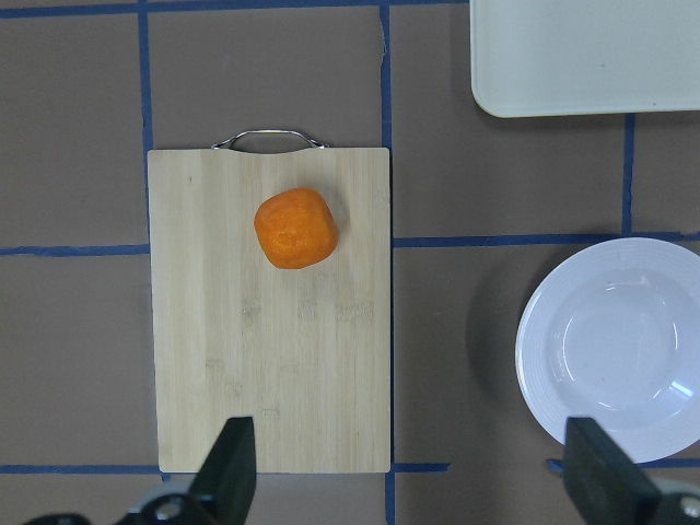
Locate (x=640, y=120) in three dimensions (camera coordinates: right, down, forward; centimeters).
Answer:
(28.4, -14.0, 50.1)

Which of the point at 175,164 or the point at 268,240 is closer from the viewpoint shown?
the point at 268,240

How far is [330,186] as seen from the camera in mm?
512

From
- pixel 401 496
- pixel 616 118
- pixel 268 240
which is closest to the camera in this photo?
pixel 268 240

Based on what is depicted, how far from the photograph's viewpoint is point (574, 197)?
51.1 cm

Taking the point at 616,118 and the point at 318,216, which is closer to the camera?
the point at 318,216

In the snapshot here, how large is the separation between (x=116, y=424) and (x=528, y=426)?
44.2cm

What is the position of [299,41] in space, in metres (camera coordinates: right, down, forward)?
(-0.056, -0.220, 0.505)

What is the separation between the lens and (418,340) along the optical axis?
52.9cm

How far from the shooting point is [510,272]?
1.707 ft

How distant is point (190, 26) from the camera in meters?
0.506

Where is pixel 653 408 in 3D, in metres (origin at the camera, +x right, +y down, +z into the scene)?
(0.305, 0.150, 0.515)

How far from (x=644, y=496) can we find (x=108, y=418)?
55.9 cm

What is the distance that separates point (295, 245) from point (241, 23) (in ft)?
0.773

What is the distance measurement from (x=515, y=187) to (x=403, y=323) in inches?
7.07

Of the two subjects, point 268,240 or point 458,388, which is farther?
point 458,388

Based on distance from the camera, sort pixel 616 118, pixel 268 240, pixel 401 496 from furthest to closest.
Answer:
pixel 401 496
pixel 616 118
pixel 268 240

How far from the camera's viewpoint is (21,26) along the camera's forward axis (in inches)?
20.12

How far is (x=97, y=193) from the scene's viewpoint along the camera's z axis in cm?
52.4

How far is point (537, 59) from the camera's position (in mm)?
497

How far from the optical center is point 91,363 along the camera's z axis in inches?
21.29

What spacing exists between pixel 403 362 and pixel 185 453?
0.253m

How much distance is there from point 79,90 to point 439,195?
383 millimetres
